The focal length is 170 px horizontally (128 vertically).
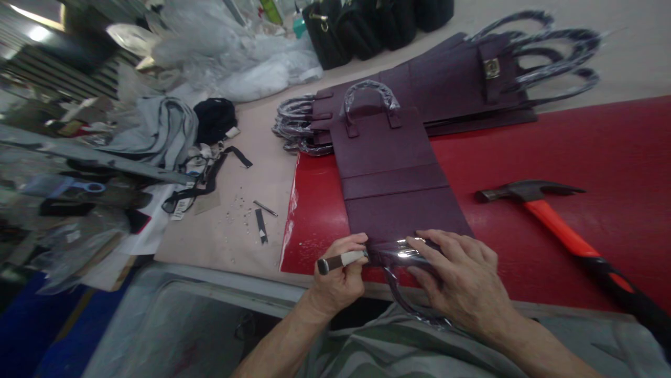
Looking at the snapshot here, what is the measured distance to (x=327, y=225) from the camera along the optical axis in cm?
33.2

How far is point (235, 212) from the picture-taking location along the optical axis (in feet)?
1.504

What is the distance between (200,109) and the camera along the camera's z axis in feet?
2.003

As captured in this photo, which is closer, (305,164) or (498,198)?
(498,198)

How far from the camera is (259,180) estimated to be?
482 millimetres

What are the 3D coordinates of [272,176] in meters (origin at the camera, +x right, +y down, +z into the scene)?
(-0.158, -0.048, 0.473)

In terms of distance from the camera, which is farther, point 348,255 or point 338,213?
point 338,213

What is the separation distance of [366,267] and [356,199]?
15.6cm

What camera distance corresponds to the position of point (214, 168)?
0.564 metres

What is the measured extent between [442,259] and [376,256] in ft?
0.316

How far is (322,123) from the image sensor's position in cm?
37.2

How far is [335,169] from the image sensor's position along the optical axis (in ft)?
1.254

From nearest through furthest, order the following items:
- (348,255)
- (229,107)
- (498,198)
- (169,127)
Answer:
(348,255) → (498,198) → (169,127) → (229,107)

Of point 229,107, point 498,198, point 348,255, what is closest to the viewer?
point 348,255

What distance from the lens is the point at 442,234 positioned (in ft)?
0.782

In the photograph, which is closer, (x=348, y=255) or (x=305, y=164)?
(x=348, y=255)

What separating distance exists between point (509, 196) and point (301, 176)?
37.2cm

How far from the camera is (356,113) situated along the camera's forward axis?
1.253 ft

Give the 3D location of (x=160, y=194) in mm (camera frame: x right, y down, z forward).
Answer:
(-540, 24, 537)

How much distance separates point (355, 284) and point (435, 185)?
0.247 meters

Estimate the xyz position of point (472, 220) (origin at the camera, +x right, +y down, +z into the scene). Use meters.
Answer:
(0.227, 0.065, 0.260)

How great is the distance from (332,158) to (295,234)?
244 mm

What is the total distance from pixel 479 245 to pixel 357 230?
173mm
